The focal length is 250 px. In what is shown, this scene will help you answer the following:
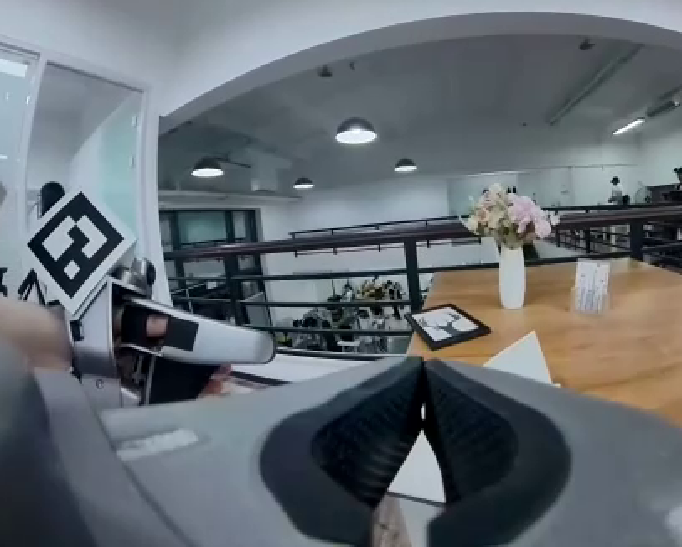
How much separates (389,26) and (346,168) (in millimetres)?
4850

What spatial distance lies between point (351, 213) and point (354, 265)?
1.36m

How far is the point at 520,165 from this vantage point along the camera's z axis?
439.9 centimetres

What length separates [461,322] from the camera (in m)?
0.59

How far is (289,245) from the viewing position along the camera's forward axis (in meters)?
1.58

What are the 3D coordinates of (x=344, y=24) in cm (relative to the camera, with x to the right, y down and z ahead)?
(-8.6, -147.5, 112.9)

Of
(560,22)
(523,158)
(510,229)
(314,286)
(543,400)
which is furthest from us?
(314,286)

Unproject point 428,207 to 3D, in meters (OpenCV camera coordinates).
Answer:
(1.999, -1.543, 5.524)

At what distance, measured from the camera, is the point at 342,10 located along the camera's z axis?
43.72 inches

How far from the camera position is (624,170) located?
3.30 metres

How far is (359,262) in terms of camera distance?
662.3 centimetres

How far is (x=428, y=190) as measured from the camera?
212.98 inches

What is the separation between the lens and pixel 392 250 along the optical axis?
6.24 metres

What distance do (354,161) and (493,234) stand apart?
18.595 feet

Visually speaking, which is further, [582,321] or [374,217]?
[374,217]

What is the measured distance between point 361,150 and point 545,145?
440.4 centimetres

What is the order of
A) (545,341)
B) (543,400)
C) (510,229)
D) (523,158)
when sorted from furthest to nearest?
1. (523,158)
2. (510,229)
3. (545,341)
4. (543,400)

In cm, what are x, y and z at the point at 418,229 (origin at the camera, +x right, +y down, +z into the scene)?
(39.8, -23.0, 126.9)

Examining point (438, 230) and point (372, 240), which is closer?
point (438, 230)

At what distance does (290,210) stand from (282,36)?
557.7cm

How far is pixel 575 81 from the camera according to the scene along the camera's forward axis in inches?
90.00

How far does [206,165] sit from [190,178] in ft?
5.38

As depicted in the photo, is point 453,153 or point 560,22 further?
point 453,153
